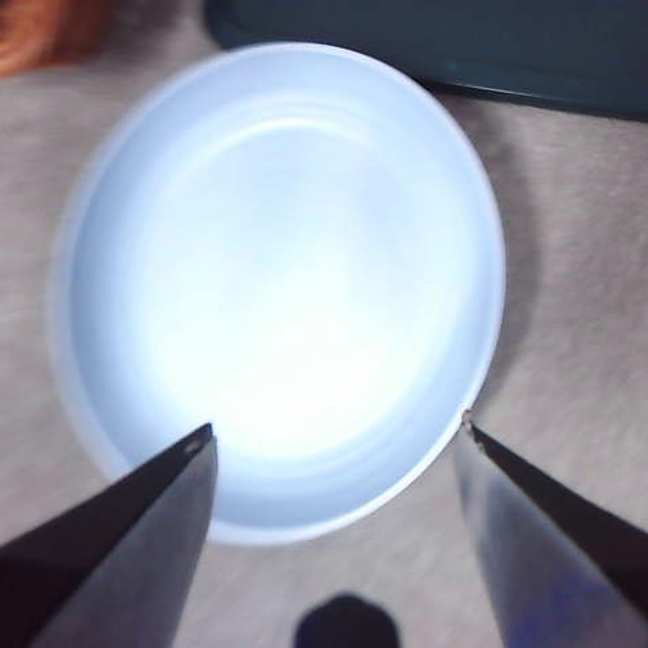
Query: In the gripper's own coordinates, how far up or down is the wicker basket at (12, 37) from its approach axis?
1. up 3.6 in
2. down 3.6 in
Result: 1. up 3.6 in
Query: Before grasping the wicker basket, does the gripper need to go left?
1. Yes
2. No
Result: 1. Yes
Query: How far forward must the end effector still travel before its fingertips draw even with the wicker basket?
1. 6.9 in
2. 4.1 in
3. 11.7 in
Result: 1. 6.9 in
